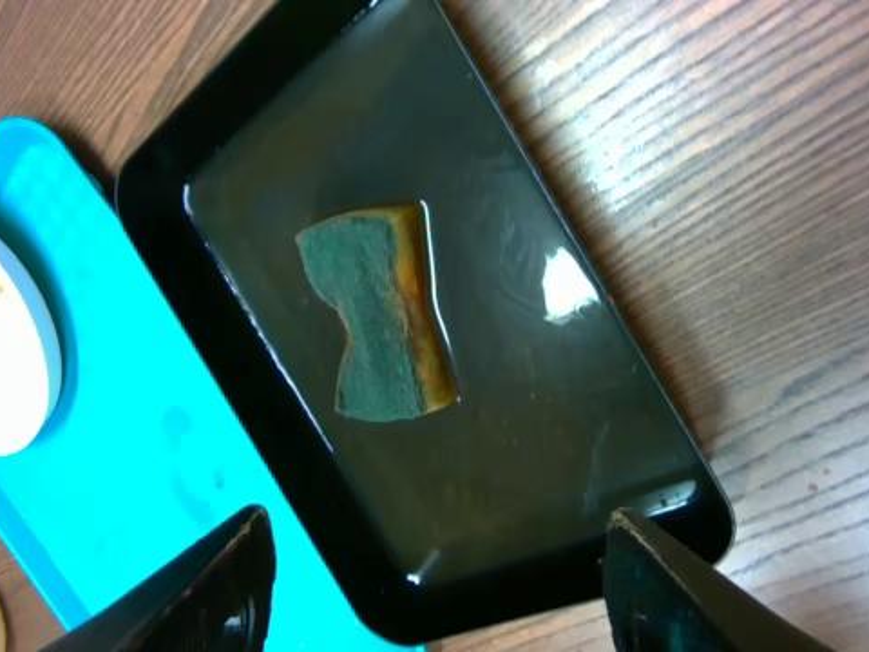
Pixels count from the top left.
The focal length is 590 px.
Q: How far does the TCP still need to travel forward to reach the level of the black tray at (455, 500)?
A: It's 0.161 meters.
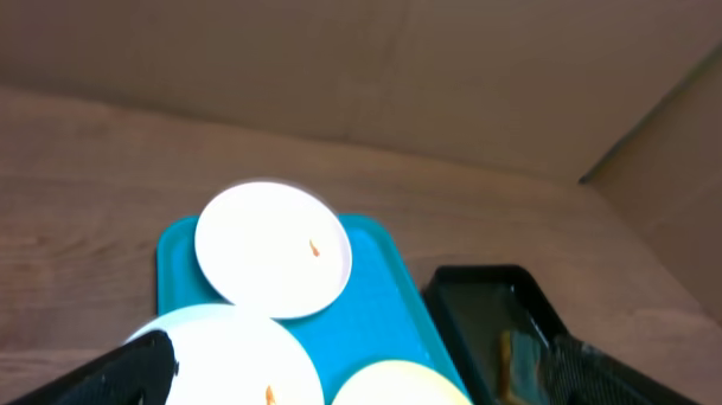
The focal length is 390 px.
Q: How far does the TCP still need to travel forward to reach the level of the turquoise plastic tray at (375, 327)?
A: It's 0.283 meters.
